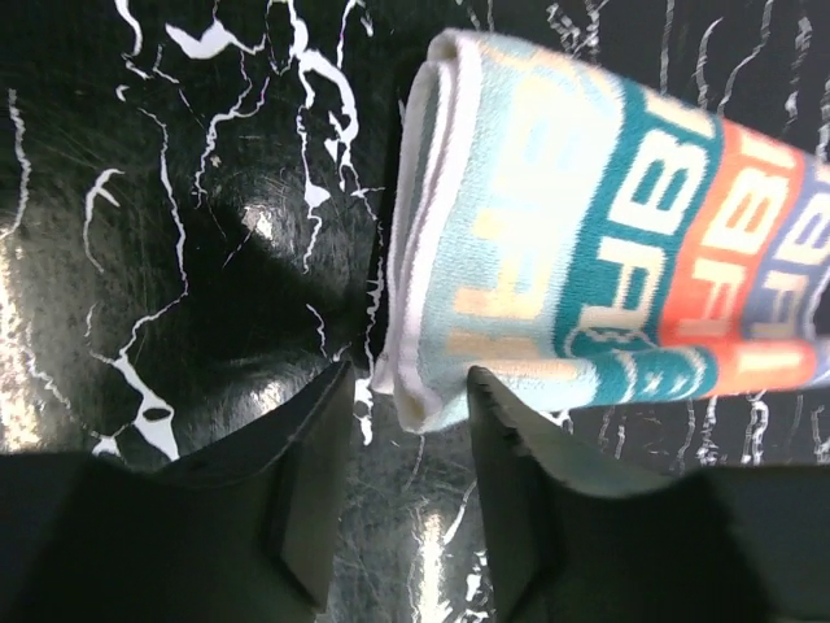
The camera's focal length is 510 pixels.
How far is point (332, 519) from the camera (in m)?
0.126
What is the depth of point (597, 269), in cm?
19.7
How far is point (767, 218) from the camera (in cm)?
23.2
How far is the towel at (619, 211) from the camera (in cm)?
18.0
